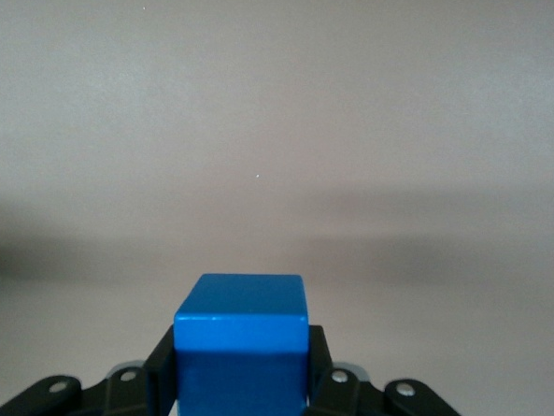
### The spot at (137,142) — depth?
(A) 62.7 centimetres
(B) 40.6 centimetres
(B) 40.6 centimetres

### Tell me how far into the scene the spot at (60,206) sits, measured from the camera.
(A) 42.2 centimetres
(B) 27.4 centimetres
(A) 42.2 centimetres

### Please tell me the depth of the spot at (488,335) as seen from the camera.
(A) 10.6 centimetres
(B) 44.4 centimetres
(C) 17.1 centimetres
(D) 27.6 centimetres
(B) 44.4 centimetres

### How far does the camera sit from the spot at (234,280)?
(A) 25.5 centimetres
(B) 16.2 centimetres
(B) 16.2 centimetres

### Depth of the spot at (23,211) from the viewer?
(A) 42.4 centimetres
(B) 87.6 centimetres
(A) 42.4 centimetres

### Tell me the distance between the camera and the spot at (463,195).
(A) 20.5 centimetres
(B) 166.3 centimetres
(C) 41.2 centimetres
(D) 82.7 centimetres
(C) 41.2 centimetres

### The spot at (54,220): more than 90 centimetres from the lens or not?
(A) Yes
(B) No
(B) No

